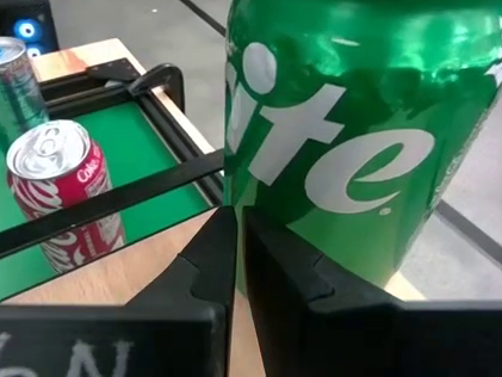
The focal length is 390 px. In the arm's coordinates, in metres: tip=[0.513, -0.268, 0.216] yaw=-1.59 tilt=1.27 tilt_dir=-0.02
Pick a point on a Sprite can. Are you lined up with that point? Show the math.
Sprite can: pixel (353, 186)
Going straight down, the gripper lands at: (247, 225)
Gap right in the picture ≈ 0.022 m
Gap up in the picture ≈ -0.009 m (measured parallel to the ground, though from here the point appears above the landing spot)
Picture right, in the arm's axes = (cos(yaw), sin(yaw)) = (cos(-1.59), sin(-1.59)) = (-0.019, -1.000)
Picture up, in the arm's axes = (-sin(yaw), cos(yaw)) = (1.000, -0.019)
Move = gap right * picture right + gap up * picture up = 0.022 * (-0.019, -1.000) + (-0.009) * (1.000, -0.019) = (-0.009, -0.022) m
New position = tip + move = (0.513, -0.268) + (-0.009, -0.022) = (0.504, -0.290) m
Distance to move = sqrt((-0.009)^2 + (-0.022)^2) = 0.024 m
Lined up (within 0.02 m)? 0.024 >= 0.02, so no
